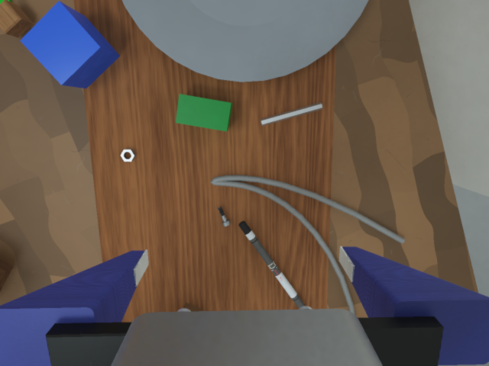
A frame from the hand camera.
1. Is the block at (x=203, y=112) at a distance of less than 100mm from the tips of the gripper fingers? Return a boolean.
false
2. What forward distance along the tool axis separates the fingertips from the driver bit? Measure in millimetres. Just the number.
230
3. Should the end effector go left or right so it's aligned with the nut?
left
